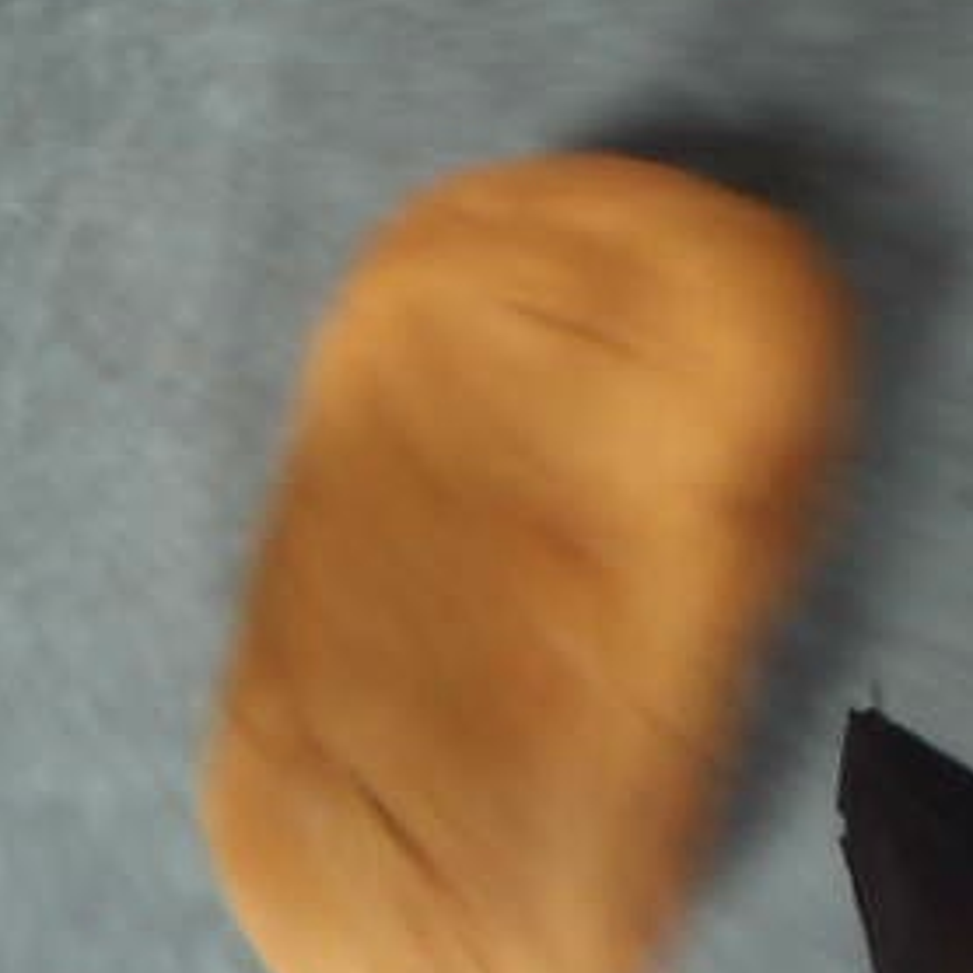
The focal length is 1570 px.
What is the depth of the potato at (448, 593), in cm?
13.7
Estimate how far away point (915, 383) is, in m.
0.166
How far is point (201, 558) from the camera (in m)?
0.188
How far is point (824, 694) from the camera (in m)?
0.171
